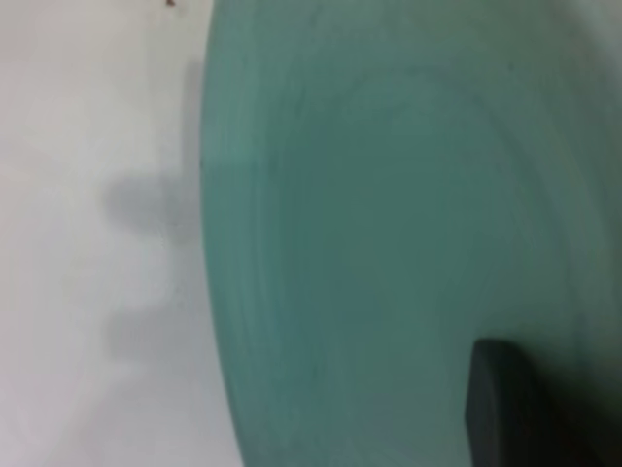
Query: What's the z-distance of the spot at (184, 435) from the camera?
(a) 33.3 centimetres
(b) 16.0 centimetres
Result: (a)
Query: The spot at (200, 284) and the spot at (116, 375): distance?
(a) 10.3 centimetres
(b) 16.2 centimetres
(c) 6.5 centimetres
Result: (c)
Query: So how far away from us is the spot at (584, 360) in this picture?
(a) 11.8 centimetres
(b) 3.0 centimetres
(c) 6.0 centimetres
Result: (a)
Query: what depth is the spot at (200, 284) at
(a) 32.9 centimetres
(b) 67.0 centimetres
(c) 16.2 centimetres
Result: (a)
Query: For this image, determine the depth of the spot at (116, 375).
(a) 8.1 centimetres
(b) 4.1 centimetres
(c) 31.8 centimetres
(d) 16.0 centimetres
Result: (c)
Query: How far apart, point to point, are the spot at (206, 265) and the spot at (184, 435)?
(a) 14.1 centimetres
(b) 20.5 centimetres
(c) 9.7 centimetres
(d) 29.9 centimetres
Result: (c)
